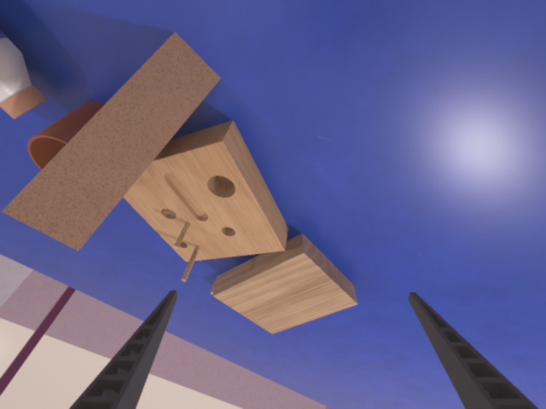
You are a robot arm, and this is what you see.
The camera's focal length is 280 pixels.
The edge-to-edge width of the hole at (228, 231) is 15 millimeters.
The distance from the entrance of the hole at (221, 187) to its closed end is 22 millimeters.
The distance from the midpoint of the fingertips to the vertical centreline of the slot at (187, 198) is 132 millimeters.
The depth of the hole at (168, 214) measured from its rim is 5 millimeters.
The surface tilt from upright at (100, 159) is 32 degrees.
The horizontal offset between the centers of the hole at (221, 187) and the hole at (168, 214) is 78 millimeters.
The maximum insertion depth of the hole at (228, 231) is 10 millimeters.
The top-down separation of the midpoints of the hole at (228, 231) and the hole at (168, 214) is 65 millimeters.
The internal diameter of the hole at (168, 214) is 16 millimeters.
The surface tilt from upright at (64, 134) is 0 degrees.
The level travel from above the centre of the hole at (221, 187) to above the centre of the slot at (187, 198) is 42 millimeters.
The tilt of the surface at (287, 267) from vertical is 81 degrees.
